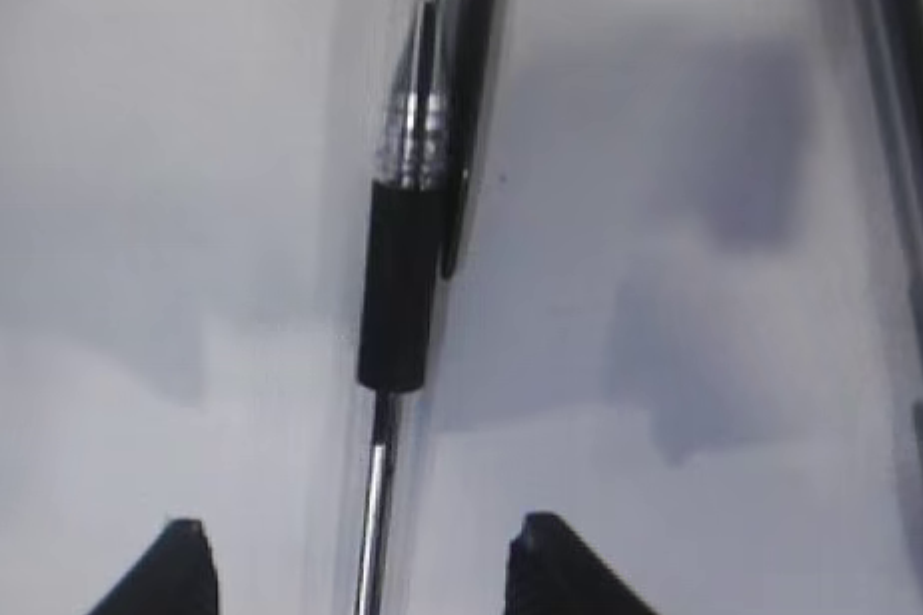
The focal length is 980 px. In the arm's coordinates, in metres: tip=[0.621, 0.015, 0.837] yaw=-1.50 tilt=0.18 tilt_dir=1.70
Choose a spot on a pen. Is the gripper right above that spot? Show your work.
Pen: pixel (400, 278)
Where the gripper would land: (389, 412)
Gap right in the image ≈ 0.002 m
Gap up in the image ≈ 0.025 m
Image right, in the arm's axes = (cos(yaw), sin(yaw)) = (cos(-1.50), sin(-1.50)) = (0.071, -0.997)
Image up, in the arm's axes = (-sin(yaw), cos(yaw)) = (0.997, 0.071)
Move = gap right × image right + gap up × image up = 0.002 × (0.071, -0.997) + 0.025 × (0.997, 0.071) = (0.025, 0.000) m
Goal = tip + move = (0.621, 0.015) + (0.025, 0.000) = (0.646, 0.015) m
Length of the move = √(0.025² + 0.000²) = 0.025 m
Lined up (within 0.02 m)? 0.025 ≥ 0.02, so no
